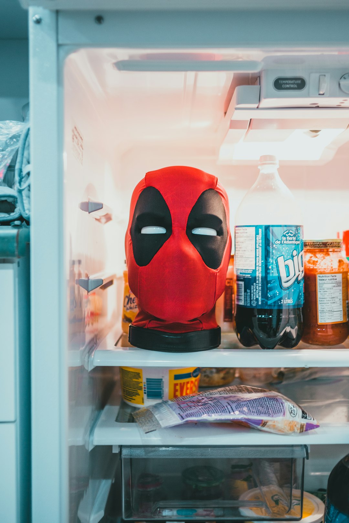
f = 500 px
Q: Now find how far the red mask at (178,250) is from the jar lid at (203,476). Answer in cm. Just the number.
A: 37
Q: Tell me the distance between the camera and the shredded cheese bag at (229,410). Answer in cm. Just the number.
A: 76
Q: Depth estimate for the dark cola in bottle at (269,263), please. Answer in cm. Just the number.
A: 75
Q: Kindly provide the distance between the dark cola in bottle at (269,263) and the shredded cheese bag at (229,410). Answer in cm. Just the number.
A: 23
